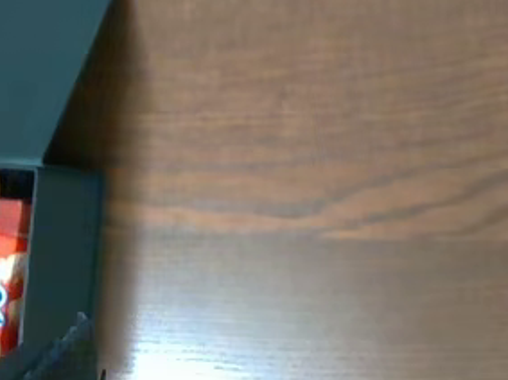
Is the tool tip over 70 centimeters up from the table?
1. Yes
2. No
2

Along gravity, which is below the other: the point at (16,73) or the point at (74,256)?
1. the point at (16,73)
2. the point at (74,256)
2

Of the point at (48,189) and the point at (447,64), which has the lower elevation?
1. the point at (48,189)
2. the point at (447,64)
2

